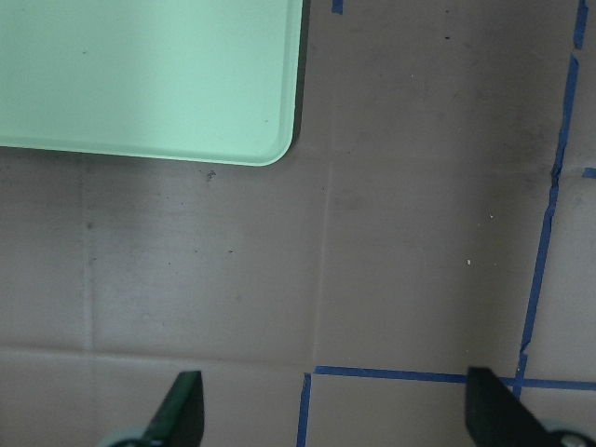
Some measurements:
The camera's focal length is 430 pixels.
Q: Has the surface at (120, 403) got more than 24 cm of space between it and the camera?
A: Yep.
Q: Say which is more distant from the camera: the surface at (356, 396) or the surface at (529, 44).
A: The surface at (356, 396).
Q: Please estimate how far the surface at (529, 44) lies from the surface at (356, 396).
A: Roughly 40.9 cm.
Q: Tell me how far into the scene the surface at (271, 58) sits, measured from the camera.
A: Roughly 41.9 cm.
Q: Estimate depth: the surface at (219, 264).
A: Roughly 45.7 cm.
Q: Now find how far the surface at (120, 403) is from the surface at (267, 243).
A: Roughly 25.3 cm.
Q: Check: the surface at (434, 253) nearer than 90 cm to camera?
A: Yep.
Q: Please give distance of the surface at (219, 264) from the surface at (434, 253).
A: Roughly 22.8 cm.
